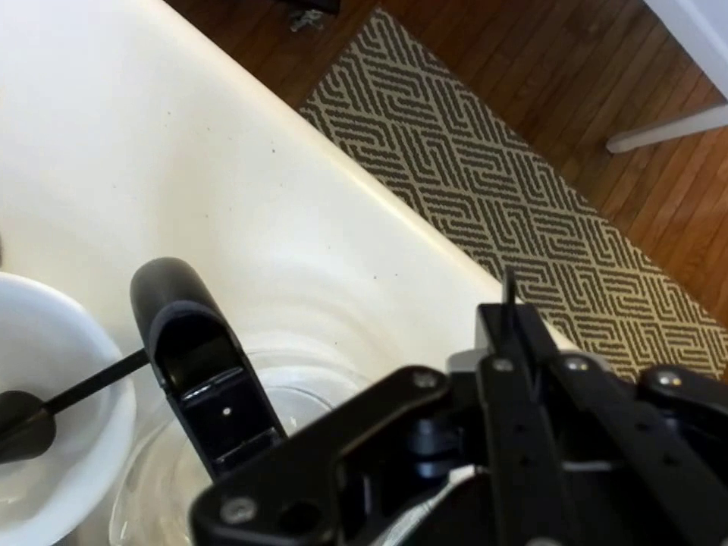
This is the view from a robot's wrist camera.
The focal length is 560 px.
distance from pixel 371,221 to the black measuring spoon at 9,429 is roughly 21.0 centimeters
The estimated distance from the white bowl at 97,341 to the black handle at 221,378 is 11.3 centimeters.
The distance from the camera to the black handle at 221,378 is 19.3 centimeters.
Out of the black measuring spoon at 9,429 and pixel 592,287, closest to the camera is the black measuring spoon at 9,429.
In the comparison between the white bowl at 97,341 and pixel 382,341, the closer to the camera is the white bowl at 97,341.
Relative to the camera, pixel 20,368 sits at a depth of 28.1 centimeters.
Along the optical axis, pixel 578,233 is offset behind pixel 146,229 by 122.4 centimeters.
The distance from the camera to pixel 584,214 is 153.8 centimeters.
